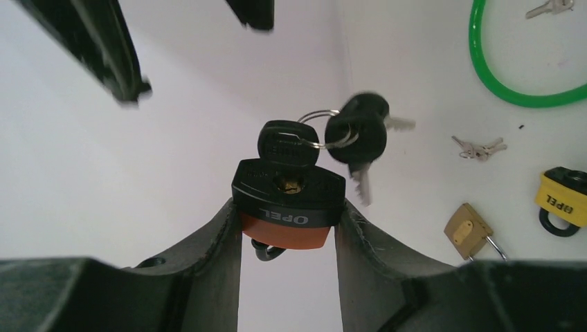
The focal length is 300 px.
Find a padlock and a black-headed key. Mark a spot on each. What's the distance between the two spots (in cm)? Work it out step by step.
Padlock: at (561, 196), depth ≈ 26.5 cm
Black-headed key: at (282, 149), depth ≈ 12.7 cm
Difference in the image plane ≈ 24.8 cm
Depth difference = 26.5 - 12.7 = 13.8 cm
Straight-line distance = √(difference in the image plane² + depth difference²) = √(24.8² + 13.8²) = 28.4 cm
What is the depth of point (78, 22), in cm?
7.7
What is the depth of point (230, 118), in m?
0.672
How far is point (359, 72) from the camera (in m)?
0.661
